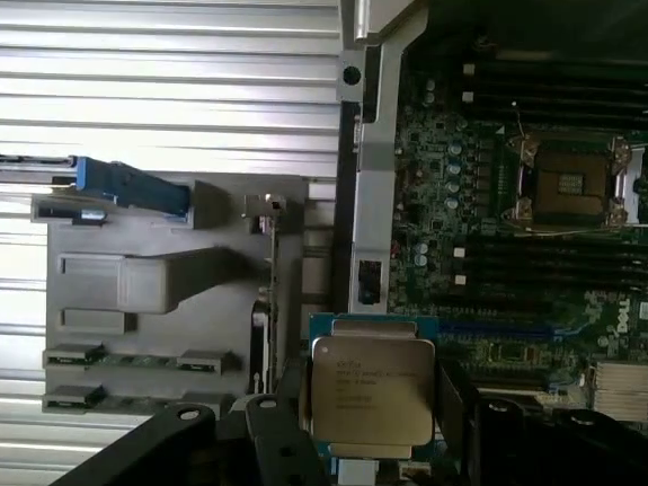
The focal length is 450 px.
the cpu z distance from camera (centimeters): 13.9
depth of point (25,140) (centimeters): 38.4
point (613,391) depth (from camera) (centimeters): 33.6
